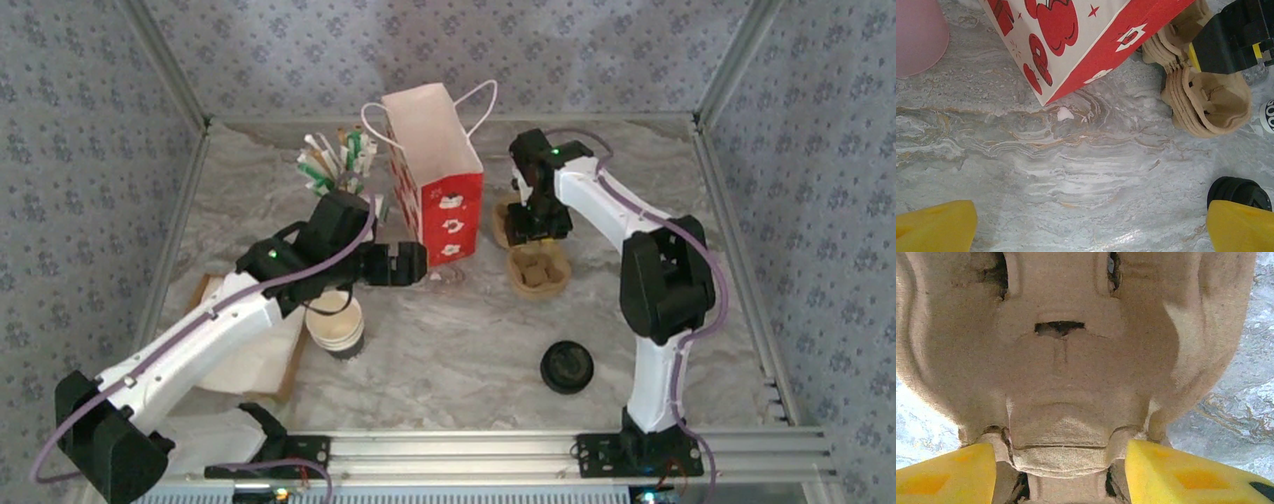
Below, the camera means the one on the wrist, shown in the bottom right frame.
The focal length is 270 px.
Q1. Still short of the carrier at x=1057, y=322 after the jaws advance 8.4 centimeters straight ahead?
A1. no

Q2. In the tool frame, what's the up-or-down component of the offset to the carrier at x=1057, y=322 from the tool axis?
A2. up 3.1 centimeters

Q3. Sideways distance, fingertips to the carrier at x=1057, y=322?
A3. left 0.1 centimeters

